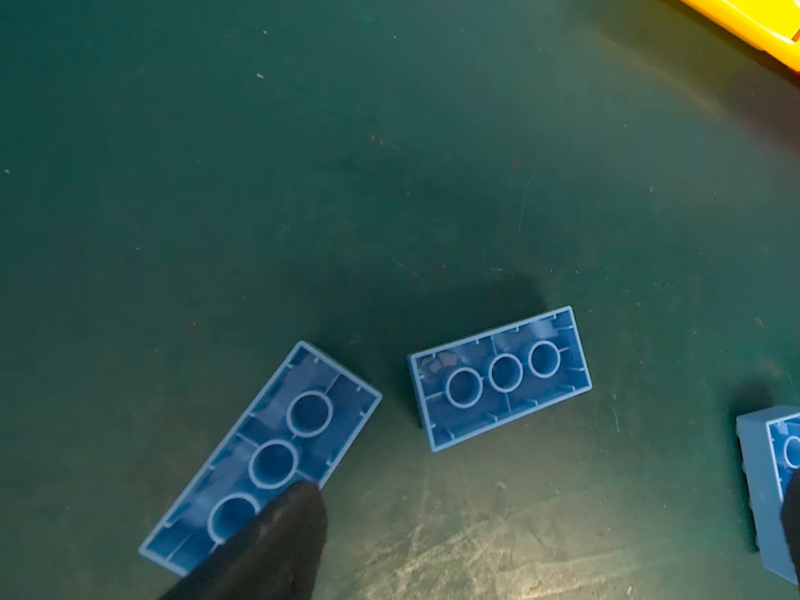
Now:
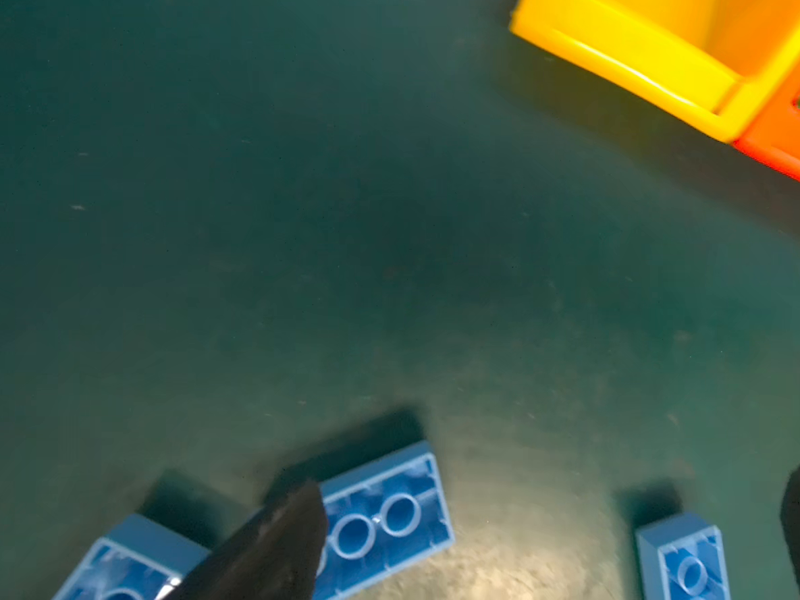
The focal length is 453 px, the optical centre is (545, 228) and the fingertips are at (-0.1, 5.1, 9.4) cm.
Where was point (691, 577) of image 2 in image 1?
[794, 454]
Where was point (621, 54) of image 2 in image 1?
out of view
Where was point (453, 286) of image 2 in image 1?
[568, 182]
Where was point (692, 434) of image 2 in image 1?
[775, 338]
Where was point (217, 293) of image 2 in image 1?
[371, 163]
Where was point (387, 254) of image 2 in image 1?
[512, 147]
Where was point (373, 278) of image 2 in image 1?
[501, 166]
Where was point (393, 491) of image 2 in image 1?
[537, 337]
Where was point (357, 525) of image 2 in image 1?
[507, 363]
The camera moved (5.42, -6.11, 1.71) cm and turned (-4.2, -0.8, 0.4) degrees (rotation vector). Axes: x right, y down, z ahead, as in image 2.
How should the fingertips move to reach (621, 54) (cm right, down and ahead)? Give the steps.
Match in image 1: out of view, so can't triangulate
Estimated depth ≈ 20.5 cm
Right of the camera ≈ 3.5 cm
Down from the camera ≈ -7.4 cm
Offset = (right, down, depth) − fingertips = (3.5, -7.4, 20.5) − (-0.1, 5.1, 9.4) = (3.6, -12.5, 11.1) cm
Between the fingers? no
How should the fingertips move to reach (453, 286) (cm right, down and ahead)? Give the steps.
Match in image 1: (568, 182)
Lens distortion: small
Without the rotation = (568, 182) rotated by (4.2, 0.8, -0.4) degrees = (574, 148)
Parallax in y = 148 − 286 = -138 px
Pixels from centre = 148 − 228 = -80 px
Depth = (focal length × move down − pixels from centre × move ahead) ÷ parallax = (453 × (-6.11) − (-80) × 1.71) ÷ (-138) = (-2767.83 − (-136.8)) ÷ (-138) = -2631.03 ÷ (-138) = 19.1 cm
Right of the camera = (x − centre x) × depth ÷ focal length = (453 − 545) × 19.1 ÷ 453 = -3.9 cm
Down from the camera = (y − centre y) × depth ÷ focal length = (286 − 228) × 19.1 ÷ 453 = 2.4 cm
Offset = (right, down, depth) − fingertips = (-3.9, 2.4, 19.1) − (-0.1, 5.1, 9.4) = (-3.8, -2.7, 9.7) cm
Between the fingers? no
